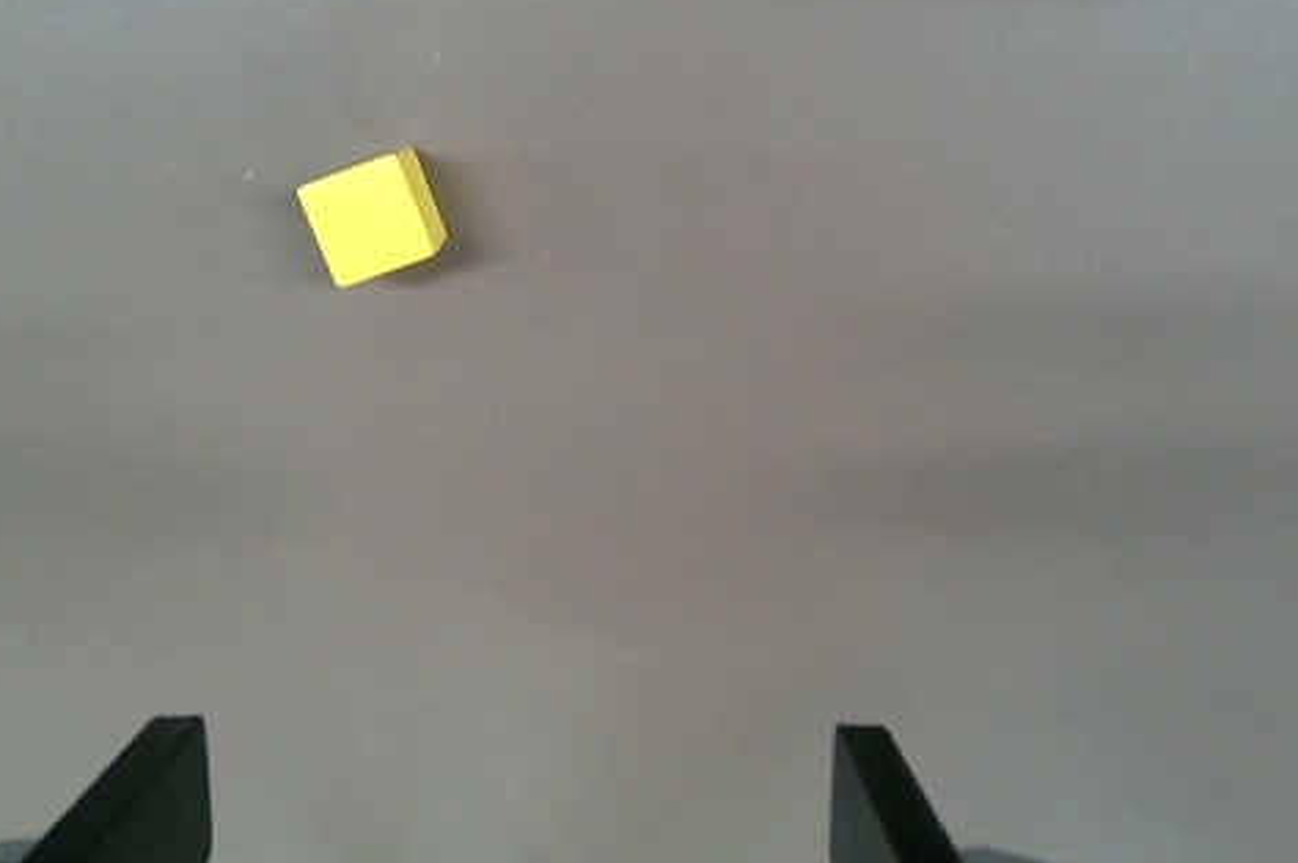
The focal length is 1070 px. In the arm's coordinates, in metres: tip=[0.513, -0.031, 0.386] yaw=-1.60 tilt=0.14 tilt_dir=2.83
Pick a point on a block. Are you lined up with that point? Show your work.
Block: pixel (369, 210)
Where the gripper would land: (602, 290)
Error right in the image ≈ -0.104 m
Error up in the image ≈ 0.047 m
Image right, in the arm's axes = (cos(yaw), sin(yaw)) = (cos(-1.60), sin(-1.60)) = (-0.029, -1.000)
Image up, in the arm's axes = (-sin(yaw), cos(yaw)) = (1.000, -0.029)
Move = error right × image right + error up × image up = -0.104 × (-0.029, -1.000) + 0.047 × (1.000, -0.029) = (0.050, 0.103) m
New position = tip + move = (0.513, -0.031) + (0.050, 0.103) = (0.563, 0.072) m
Length of the move = √(0.050² + 0.103²) = 0.114 m
Lined up (within 0.02 m)? 0.114 ≥ 0.02, so no
